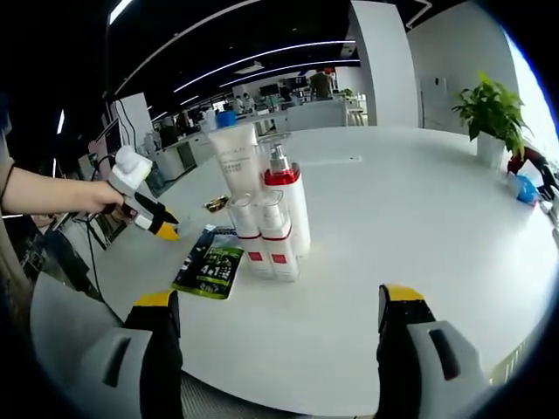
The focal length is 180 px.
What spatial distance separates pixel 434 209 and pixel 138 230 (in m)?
0.751

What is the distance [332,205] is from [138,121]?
4.773 meters

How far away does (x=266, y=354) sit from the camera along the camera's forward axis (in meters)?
0.146

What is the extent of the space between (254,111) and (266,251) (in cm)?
553.4

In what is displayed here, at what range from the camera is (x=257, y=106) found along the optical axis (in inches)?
190.89

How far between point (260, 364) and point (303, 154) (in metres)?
0.619

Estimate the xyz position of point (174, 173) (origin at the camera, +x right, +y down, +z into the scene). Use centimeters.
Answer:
(-208.0, -71.1, 321.0)

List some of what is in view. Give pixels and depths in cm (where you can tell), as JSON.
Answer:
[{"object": "potted plant", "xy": [489, 113]}, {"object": "red-collared pump bottle", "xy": [289, 203]}, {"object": "tube", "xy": [236, 157], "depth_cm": 20.2}, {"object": "round table", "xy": [419, 227], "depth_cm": 23.9}, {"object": "pouch", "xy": [210, 262], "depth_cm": 27.4}]

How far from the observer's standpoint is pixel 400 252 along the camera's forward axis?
0.214 m

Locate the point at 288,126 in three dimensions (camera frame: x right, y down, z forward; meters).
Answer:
(0.072, -0.582, 1.202)

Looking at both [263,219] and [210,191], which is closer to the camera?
[263,219]

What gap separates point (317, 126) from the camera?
1.126 metres

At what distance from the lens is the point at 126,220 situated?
0.252 meters

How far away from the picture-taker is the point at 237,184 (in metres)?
0.218

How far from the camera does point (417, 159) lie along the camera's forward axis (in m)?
0.450

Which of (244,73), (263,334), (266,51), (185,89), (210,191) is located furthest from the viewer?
(244,73)

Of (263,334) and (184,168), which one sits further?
(184,168)

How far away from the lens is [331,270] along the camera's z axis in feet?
0.740
